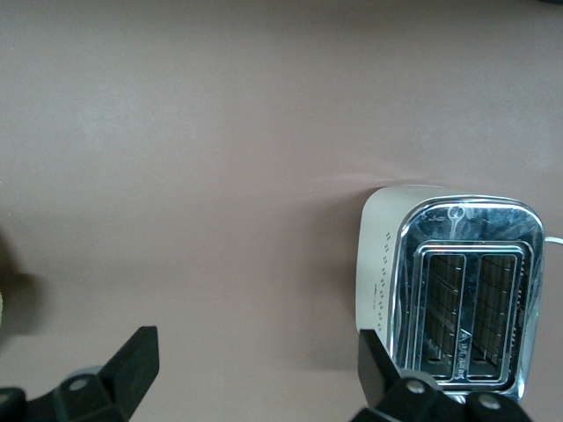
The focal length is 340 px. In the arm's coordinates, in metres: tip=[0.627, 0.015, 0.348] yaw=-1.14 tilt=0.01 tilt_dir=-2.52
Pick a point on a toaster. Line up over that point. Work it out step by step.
Toaster: at (450, 259)
Going straight down, the gripper lands at: (273, 222)
Offset right in the image: about 0.188 m
Offset up in the image: about -0.016 m
Image right, in the arm's axes = (cos(yaw), sin(yaw)) = (cos(-1.14), sin(-1.14)) = (0.418, -0.909)
Image up, in the arm's axes = (-sin(yaw), cos(yaw)) = (0.909, 0.418)
Move = offset right * image right + offset up * image up = 0.188 * (0.418, -0.909) + (-0.016) * (0.909, 0.418) = (0.064, -0.178) m
New position = tip + move = (0.627, 0.015) + (0.064, -0.178) = (0.691, -0.163) m
Distance to move = sqrt(0.064^2 + (-0.178)^2) = 0.189 m
Lined up before the move (within 0.02 m)? 0.189 >= 0.02, so no
